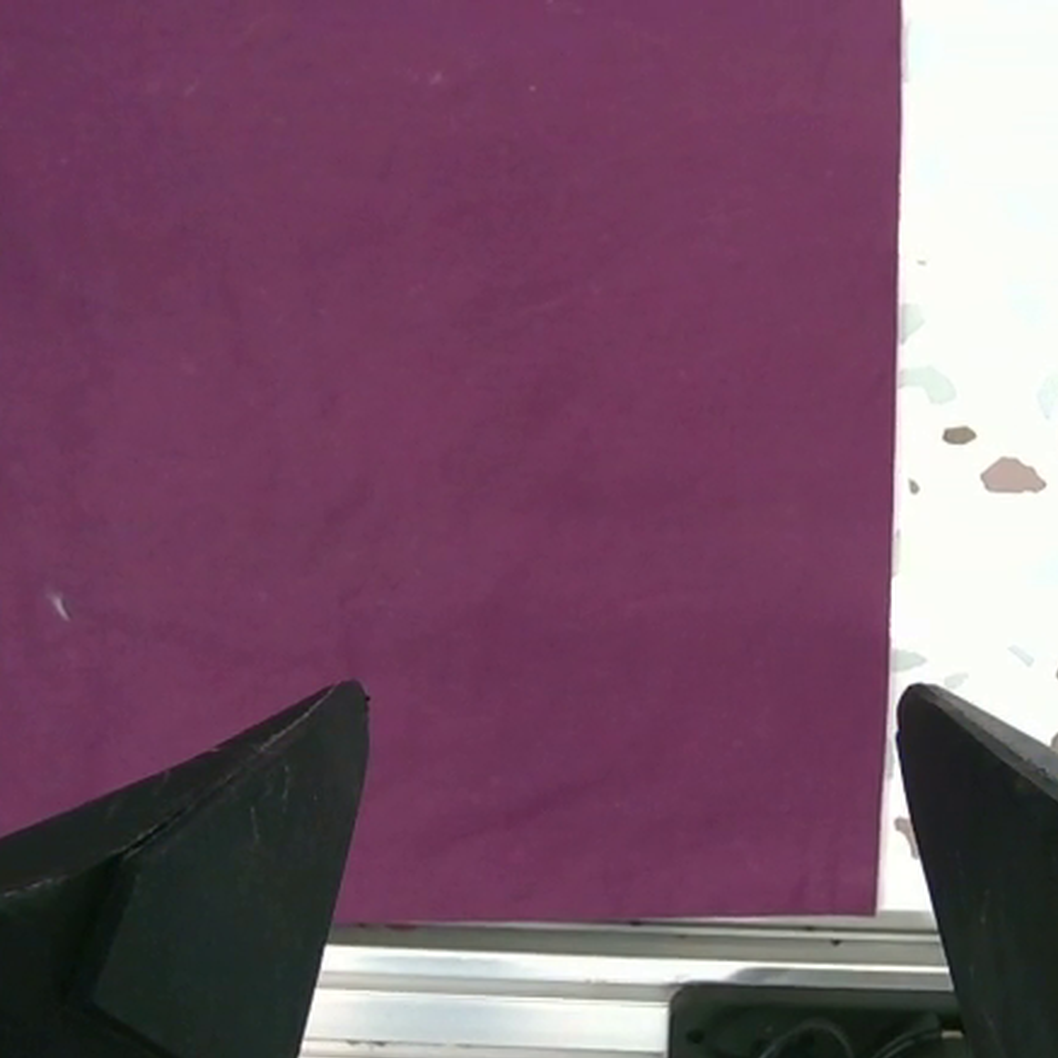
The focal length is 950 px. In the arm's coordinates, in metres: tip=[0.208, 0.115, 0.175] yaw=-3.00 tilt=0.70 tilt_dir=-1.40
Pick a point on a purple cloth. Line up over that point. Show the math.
Purple cloth: pixel (423, 349)
Spot straight below the gripper: (650, 562)
Offset right in the picture ≈ -0.071 m
Offset up in the picture ≈ 0.068 m
Picture right, in the arm's axes = (cos(yaw), sin(yaw)) = (cos(-3.00), sin(-3.00)) = (-0.990, -0.141)
Picture up, in the arm's axes = (-sin(yaw), cos(yaw)) = (0.141, -0.990)
Move = offset right × picture right + offset up × picture up = -0.071 × (-0.990, -0.141) + 0.068 × (0.141, -0.990) = (0.080, -0.057) m
New position = tip + move = (0.208, 0.115) + (0.080, -0.057) = (0.288, 0.058) m
Distance to move = √(0.080² + (-0.057)²) = 0.098 m
Already lined up (within 0.02 m)? 0.098 ≥ 0.02, so no
